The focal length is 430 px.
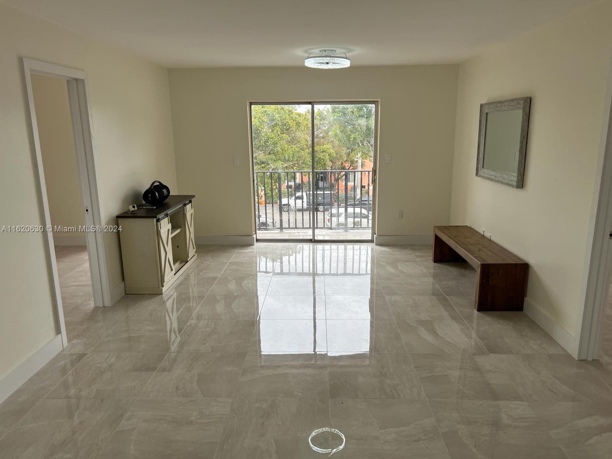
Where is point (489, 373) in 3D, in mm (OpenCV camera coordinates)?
(1174, 926, 2732)

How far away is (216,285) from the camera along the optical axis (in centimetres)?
439

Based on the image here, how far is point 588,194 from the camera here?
276cm

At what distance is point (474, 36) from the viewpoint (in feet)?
12.1

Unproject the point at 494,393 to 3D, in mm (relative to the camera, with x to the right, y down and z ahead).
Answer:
(1117, 972, 2525)

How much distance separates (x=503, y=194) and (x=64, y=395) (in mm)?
3879

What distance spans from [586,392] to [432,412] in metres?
0.98

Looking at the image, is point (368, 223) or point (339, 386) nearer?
point (339, 386)

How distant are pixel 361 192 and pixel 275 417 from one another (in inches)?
161

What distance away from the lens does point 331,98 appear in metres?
5.50

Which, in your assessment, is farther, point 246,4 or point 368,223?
point 368,223

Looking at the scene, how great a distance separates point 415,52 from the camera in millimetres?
4449

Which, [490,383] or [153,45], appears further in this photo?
[153,45]

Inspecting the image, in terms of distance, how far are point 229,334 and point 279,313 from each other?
1.73 ft

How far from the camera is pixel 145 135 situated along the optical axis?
15.5 ft

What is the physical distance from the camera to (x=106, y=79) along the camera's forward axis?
382 centimetres

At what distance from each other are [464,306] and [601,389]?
1.34 meters

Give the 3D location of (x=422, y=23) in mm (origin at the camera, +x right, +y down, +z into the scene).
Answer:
(864, -1529, 3168)

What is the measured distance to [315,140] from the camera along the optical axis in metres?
5.76

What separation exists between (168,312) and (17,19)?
238 cm

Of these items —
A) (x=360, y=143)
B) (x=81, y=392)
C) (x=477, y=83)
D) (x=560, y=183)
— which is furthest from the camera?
(x=360, y=143)

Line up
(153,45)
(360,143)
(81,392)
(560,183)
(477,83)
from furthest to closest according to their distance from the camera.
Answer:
(360,143) → (477,83) → (153,45) → (560,183) → (81,392)

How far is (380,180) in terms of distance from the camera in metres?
5.71
